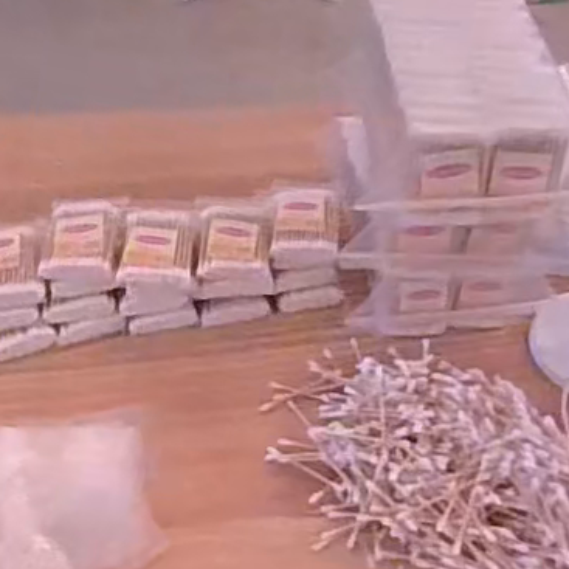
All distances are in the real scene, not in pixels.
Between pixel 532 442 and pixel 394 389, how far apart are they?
10.4 cm

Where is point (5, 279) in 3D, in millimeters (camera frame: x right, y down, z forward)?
(-224, -4, 709)

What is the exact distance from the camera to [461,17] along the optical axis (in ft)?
2.26

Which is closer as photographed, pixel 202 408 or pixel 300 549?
pixel 300 549

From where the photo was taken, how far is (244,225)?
2.450ft

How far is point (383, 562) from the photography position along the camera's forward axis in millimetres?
622

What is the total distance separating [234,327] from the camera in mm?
762

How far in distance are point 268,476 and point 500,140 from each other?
0.964 ft

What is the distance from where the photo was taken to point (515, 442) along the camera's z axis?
62.6 centimetres

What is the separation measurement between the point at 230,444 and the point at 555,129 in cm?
32.8

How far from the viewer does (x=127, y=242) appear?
725mm

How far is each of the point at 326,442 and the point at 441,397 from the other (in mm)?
91

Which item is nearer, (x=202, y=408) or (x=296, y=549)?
(x=296, y=549)

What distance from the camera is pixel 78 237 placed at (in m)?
0.72

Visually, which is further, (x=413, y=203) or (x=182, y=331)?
(x=182, y=331)

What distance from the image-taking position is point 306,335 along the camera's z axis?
2.488 ft

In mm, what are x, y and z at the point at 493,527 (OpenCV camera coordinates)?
(142, 165, 607)

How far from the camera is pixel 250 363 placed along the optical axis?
737 millimetres

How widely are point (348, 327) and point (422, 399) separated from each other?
11.9cm

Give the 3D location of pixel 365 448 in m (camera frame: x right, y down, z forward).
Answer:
(0.058, 0.118, 0.638)

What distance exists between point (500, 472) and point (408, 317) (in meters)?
0.17
